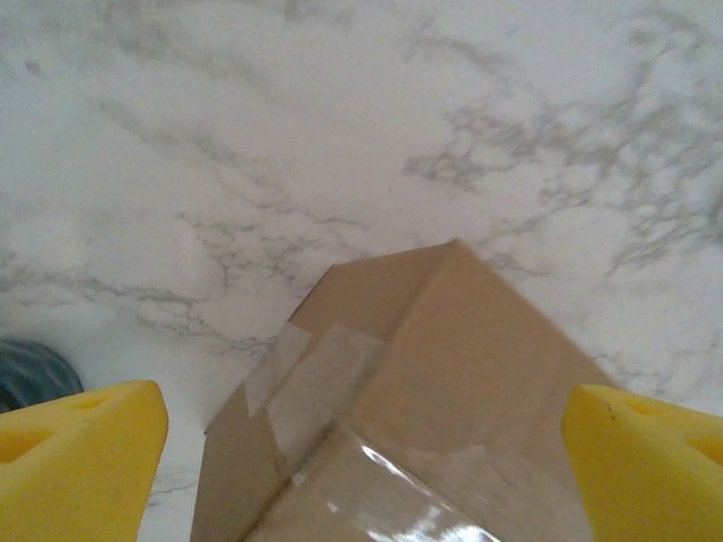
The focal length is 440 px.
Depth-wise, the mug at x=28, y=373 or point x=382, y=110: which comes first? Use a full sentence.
Of the mug at x=28, y=373 and point x=382, y=110, the lower depth value goes to the mug at x=28, y=373.

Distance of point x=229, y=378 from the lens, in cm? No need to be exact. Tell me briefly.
The distance from the camera to point x=229, y=378 is 27 cm.

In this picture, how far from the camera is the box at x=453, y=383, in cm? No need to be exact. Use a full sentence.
Seen from the camera, the box at x=453, y=383 lies at a depth of 14 cm.

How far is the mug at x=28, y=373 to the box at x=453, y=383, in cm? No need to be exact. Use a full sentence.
The 3D distance between the mug at x=28, y=373 and the box at x=453, y=383 comes to 19 cm.

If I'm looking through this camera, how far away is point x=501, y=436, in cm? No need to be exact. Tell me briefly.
The distance between the lens and point x=501, y=436 is 14 cm.

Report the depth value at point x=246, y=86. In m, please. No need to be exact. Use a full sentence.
In this image, the depth of point x=246, y=86 is roughly 0.29 m.

